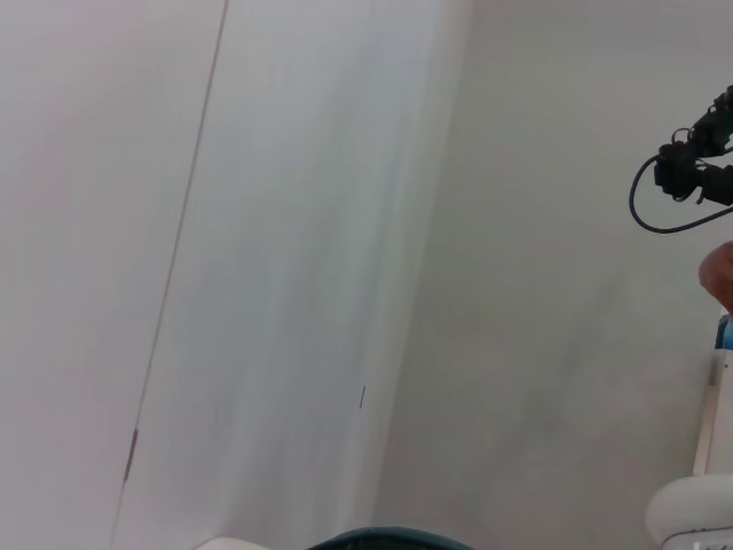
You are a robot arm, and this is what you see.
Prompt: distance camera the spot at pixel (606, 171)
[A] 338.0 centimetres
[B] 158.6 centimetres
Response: [B]

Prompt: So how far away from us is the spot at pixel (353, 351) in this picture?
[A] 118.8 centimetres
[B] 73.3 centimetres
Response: [A]

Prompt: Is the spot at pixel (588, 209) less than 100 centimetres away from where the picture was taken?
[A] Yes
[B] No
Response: [B]

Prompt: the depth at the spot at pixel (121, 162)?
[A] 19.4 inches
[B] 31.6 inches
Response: [A]

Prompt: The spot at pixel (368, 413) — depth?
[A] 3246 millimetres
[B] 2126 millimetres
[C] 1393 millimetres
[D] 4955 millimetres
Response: [C]

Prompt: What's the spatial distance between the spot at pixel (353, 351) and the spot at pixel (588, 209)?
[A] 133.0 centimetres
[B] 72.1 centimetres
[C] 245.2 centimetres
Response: [B]

